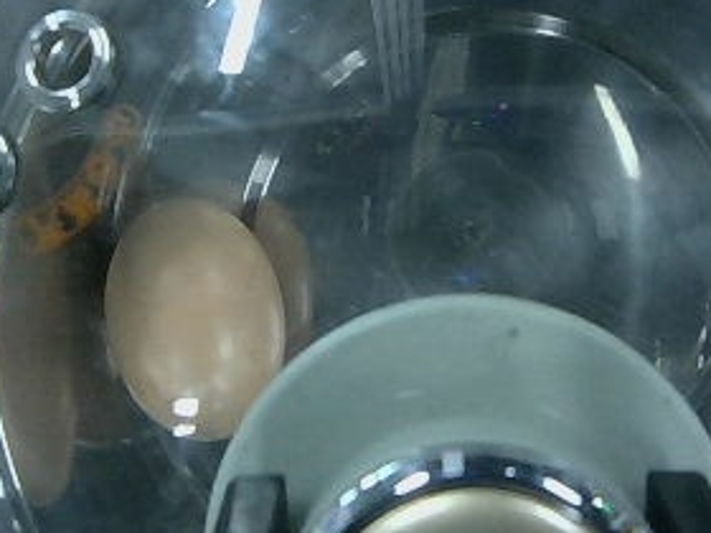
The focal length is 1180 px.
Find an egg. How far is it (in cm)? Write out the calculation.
Location: (194, 290)
Edge pixels: (195, 199), (195, 437)
Size in the image = 437 - 199 = 238 px
Actual size: about 5.8 cm
Depth = focal length * actual size / size in the image = 1180 * 5.8 / 238 = 28.8 cm
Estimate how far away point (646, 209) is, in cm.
30.0
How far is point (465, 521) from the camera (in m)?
0.131
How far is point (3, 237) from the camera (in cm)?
23.9
